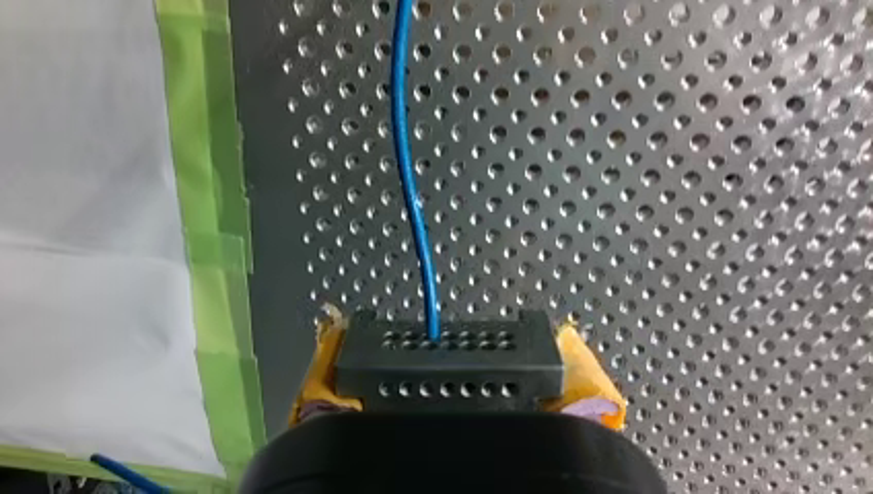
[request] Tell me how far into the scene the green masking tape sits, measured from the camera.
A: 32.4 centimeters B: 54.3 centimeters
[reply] A
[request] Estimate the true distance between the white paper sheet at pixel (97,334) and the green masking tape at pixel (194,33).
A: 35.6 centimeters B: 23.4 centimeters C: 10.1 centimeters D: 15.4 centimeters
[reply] B
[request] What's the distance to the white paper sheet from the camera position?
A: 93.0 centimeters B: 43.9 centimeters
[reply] B
